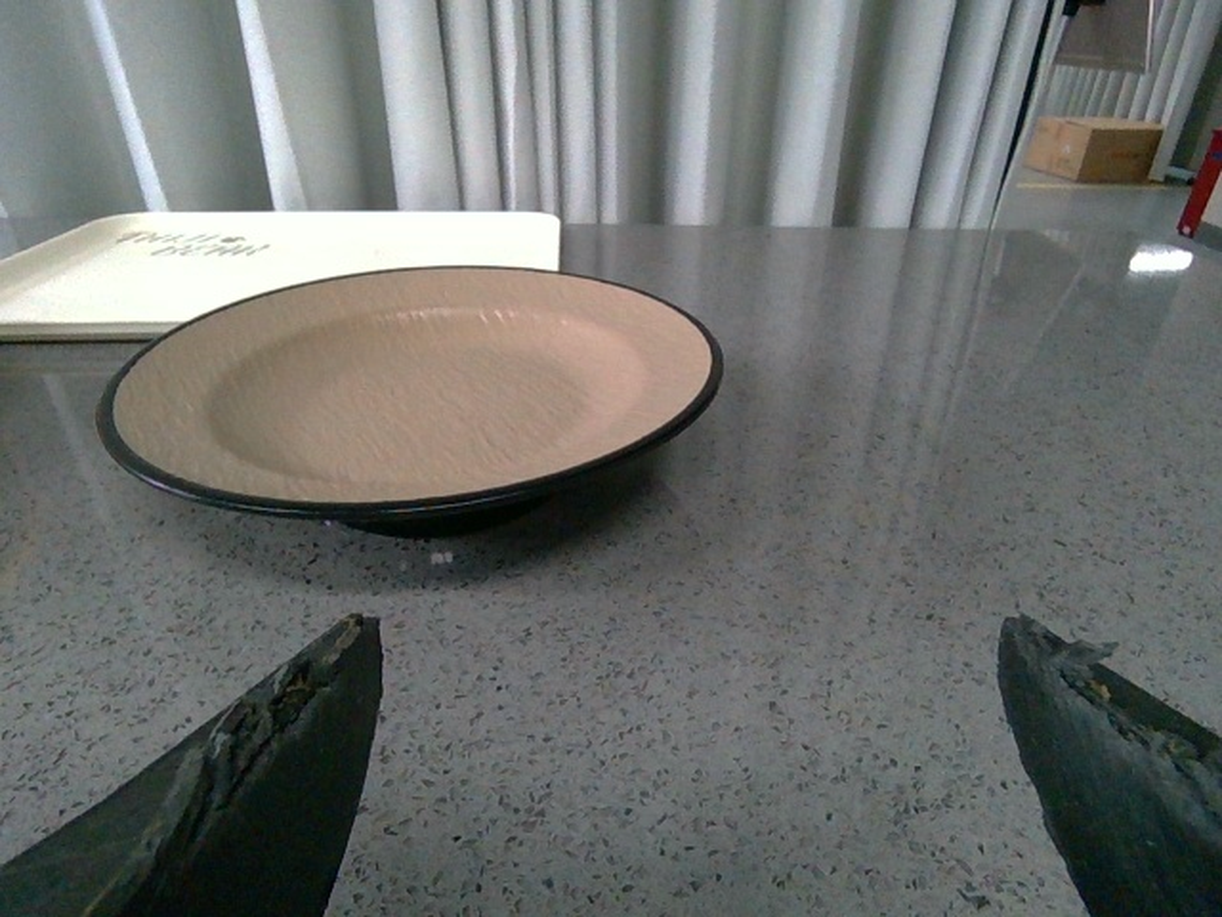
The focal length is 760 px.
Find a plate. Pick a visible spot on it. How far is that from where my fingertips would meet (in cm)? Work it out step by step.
Where the fingertips would meet: pixel (670, 638), depth ~ 10.0 cm
Plate: pixel (379, 400), depth ~ 31.7 cm
Ahead = object depth - fingertip depth = 31.7 - 10.0 = 21.7 cm
Right of the fingertips ~ -10.5 cm
Down from the fingertips ~ -5.1 cm
Distance = sqrt(ahead**2 + right**2 + down**2) = sqrt(21.7**2 + (-10.5)**2 + (-5.1)**2) = 24.6 cm
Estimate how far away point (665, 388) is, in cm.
27.9
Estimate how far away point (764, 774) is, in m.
0.186
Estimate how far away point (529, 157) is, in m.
0.660
